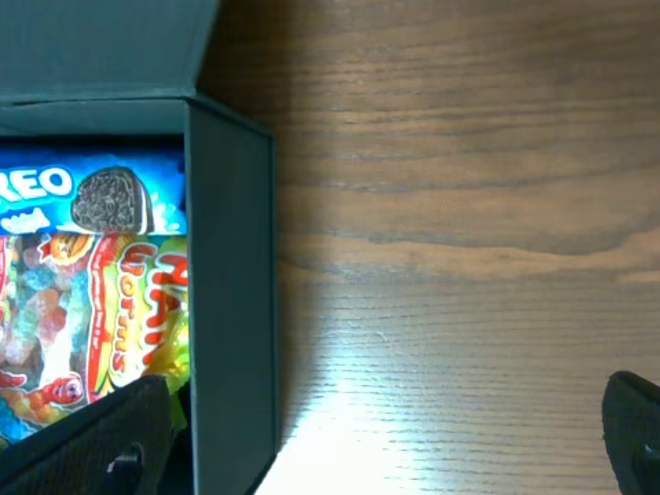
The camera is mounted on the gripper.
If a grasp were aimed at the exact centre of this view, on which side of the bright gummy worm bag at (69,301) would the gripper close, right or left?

right

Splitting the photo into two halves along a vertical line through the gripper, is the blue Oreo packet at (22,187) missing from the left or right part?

right

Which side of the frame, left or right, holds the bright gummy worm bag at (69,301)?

left

